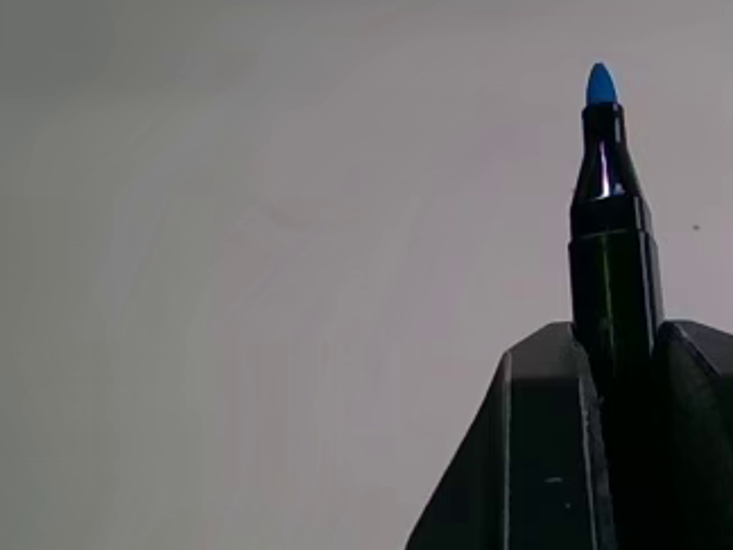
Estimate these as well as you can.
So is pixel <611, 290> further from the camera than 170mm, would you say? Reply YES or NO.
NO
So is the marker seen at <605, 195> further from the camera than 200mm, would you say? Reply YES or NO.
NO
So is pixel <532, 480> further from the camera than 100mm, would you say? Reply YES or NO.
NO
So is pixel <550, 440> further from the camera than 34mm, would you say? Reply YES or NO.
YES
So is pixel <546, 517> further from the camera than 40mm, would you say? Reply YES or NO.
YES
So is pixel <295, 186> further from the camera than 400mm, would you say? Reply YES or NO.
NO
